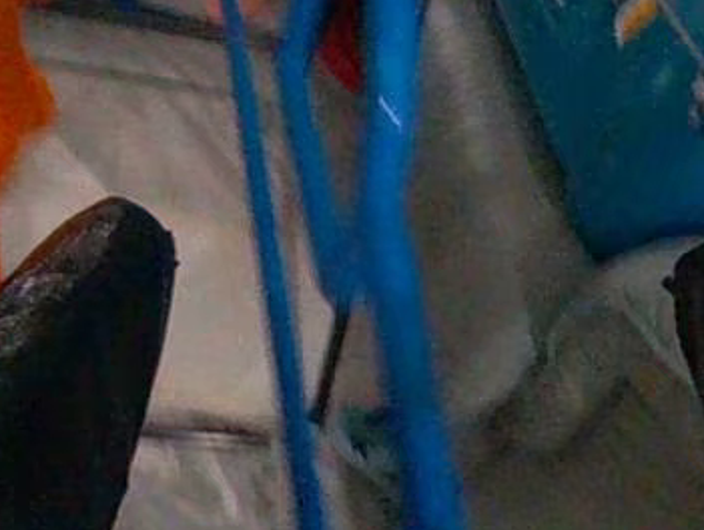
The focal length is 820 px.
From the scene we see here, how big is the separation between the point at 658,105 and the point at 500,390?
9.96 inches

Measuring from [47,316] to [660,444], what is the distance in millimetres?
473

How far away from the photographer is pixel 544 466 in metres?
0.63

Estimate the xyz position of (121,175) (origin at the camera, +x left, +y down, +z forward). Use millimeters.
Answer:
(341, -134, 1207)

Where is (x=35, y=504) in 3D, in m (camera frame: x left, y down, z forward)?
(0.026, 0.020, 0.069)

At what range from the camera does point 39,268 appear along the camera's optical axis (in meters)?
0.08

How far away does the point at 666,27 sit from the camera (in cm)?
54.2

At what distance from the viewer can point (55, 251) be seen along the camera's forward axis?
0.276 ft

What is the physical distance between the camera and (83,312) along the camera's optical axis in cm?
7.7

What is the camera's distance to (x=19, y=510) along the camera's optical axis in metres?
0.07

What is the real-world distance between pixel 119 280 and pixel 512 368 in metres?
0.57

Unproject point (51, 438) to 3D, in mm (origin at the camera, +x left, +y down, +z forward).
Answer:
(25, 15, 70)

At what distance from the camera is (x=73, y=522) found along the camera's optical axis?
0.247ft

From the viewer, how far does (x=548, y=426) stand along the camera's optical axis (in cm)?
60.9

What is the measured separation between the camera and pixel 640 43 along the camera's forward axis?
56.8 centimetres

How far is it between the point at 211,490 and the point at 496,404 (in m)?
0.41
